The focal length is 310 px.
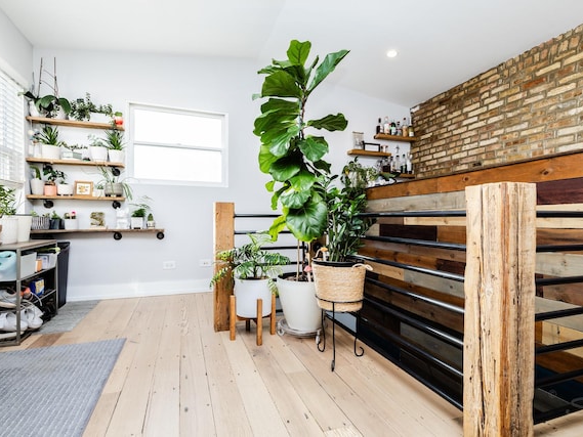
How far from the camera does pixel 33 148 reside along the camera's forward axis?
3.12 m

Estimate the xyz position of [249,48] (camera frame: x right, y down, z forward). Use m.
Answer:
(-0.47, -1.92, 3.50)

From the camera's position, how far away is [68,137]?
3.29m

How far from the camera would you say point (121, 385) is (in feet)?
5.03

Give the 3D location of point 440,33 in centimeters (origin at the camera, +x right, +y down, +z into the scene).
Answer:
(144, -179, 293)

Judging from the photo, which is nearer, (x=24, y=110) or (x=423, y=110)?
(x=24, y=110)

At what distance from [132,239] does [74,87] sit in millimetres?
1696

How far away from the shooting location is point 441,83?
377 cm

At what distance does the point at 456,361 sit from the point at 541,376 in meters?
0.66

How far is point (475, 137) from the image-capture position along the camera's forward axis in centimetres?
350

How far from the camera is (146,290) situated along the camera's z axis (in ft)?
11.4

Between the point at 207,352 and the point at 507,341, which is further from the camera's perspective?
the point at 207,352

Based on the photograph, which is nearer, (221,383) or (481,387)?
(481,387)

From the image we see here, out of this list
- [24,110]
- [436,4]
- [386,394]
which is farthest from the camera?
[24,110]

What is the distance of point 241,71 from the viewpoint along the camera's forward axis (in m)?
3.81

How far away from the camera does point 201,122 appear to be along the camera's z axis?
377cm

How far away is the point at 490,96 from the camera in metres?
3.32

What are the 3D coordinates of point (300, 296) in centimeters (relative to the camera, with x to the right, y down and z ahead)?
(6, 50, 197)

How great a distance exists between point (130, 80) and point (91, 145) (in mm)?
846

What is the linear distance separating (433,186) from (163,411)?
2.16 m

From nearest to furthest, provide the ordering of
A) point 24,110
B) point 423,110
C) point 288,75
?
point 288,75 → point 24,110 → point 423,110

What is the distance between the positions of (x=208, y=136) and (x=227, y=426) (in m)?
3.25

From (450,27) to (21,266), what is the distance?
155 inches
